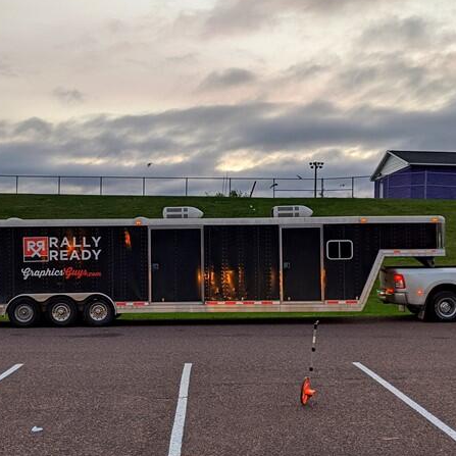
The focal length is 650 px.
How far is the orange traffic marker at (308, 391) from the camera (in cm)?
743.8
